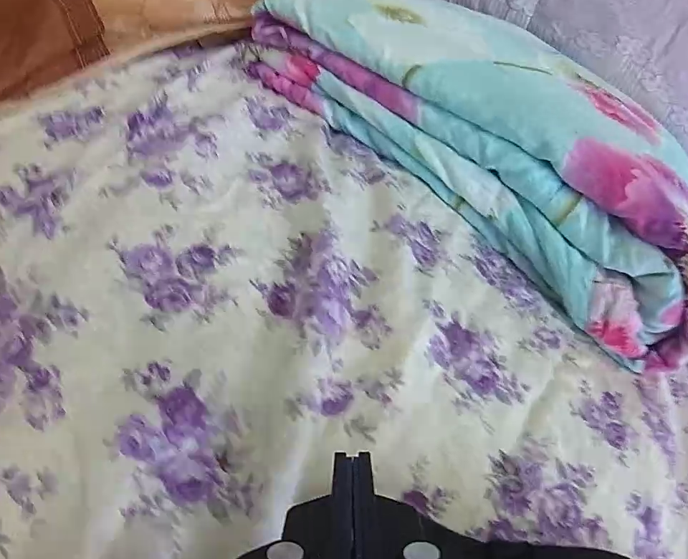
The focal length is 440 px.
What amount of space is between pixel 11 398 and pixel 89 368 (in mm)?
32

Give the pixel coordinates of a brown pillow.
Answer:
[104,8]

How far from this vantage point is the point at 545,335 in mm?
245

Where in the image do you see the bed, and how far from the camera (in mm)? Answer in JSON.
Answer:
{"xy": [67, 388], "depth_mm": 127}

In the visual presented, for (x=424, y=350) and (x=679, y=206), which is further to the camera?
(x=679, y=206)

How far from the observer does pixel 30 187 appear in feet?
0.584

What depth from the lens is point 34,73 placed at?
0.746ft

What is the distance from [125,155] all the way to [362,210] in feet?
0.449

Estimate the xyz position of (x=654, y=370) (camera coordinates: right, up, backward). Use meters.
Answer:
(0.224, -0.056, -0.256)

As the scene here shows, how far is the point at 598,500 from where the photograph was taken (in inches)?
6.71

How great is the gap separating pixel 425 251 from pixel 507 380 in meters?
0.085

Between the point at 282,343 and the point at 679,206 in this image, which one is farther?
the point at 679,206

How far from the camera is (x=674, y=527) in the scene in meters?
0.187

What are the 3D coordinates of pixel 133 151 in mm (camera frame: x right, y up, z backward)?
(-115, 76, -220)

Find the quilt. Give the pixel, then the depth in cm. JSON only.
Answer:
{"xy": [498, 158], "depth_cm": 27.7}

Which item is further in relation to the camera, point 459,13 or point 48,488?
point 459,13

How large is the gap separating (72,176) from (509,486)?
25.7 cm

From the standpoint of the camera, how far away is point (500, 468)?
0.171 metres

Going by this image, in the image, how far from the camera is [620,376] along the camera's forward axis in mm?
248

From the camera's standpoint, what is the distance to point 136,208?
19.4 centimetres
